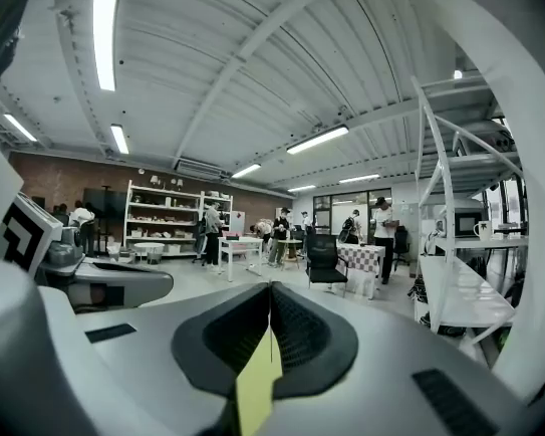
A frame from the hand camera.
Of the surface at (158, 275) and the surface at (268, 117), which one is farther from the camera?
surface at (268, 117)
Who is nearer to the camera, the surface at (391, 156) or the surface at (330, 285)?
surface at (330, 285)
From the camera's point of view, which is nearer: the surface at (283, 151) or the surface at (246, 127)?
surface at (246, 127)
